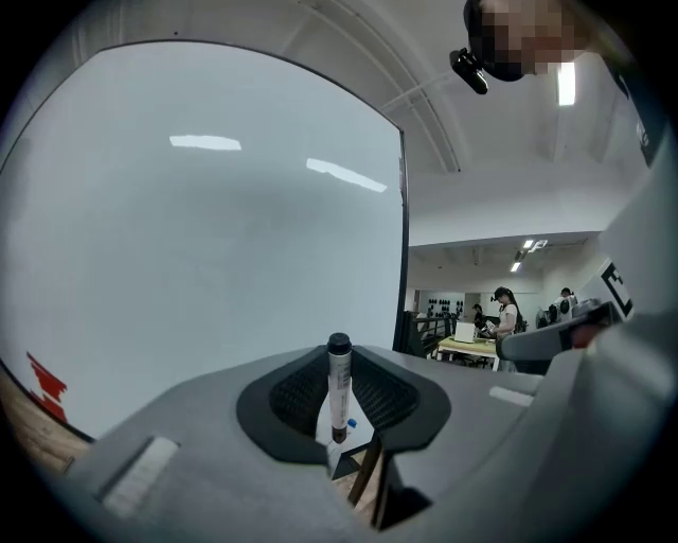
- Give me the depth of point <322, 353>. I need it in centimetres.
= 9.8
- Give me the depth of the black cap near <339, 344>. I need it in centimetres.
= 10.2
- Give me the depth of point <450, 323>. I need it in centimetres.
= 283.7
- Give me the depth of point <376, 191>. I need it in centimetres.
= 31.3
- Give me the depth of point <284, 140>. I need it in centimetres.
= 21.7
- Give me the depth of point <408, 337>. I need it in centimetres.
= 30.8
